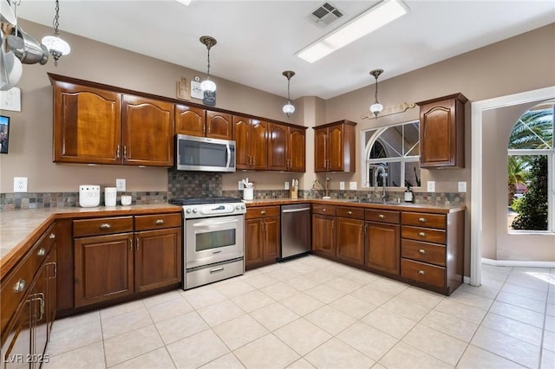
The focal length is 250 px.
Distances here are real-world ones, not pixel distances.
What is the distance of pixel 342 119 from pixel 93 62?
3.48 meters

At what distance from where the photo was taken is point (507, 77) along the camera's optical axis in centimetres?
270

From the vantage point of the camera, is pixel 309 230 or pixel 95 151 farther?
pixel 309 230

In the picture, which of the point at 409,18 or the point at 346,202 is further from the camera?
the point at 346,202

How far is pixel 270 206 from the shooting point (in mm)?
3498

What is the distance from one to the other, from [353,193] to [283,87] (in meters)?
2.11

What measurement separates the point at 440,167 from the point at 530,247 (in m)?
2.11

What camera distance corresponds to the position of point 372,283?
2.91 meters

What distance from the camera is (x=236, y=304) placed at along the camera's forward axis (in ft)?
7.88

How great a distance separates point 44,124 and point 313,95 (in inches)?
146

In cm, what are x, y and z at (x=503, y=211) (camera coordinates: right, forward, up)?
(333, 367, -40)

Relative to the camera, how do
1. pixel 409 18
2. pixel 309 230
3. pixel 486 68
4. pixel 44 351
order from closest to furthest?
pixel 44 351 < pixel 409 18 < pixel 486 68 < pixel 309 230

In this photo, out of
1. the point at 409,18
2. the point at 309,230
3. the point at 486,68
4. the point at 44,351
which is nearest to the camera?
the point at 44,351

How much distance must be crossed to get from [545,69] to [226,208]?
363cm

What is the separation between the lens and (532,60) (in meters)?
2.55

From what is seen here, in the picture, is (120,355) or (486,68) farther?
(486,68)

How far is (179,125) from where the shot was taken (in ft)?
9.84

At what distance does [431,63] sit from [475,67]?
506mm

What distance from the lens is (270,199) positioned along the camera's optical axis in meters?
3.85

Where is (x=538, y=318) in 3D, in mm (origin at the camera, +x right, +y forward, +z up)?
(2253, 2152, -1158)

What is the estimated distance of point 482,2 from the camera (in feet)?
7.13

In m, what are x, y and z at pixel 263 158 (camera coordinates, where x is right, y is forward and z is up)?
(-0.22, 3.84, 0.41)

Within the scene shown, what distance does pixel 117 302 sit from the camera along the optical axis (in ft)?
7.86
